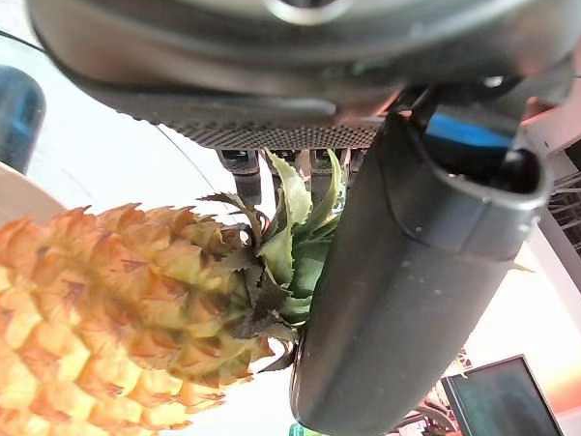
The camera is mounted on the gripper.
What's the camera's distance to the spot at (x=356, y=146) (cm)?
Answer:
8.4
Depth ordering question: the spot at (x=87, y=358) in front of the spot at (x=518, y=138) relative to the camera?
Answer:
Nope
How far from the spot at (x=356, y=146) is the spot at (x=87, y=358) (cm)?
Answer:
9.3
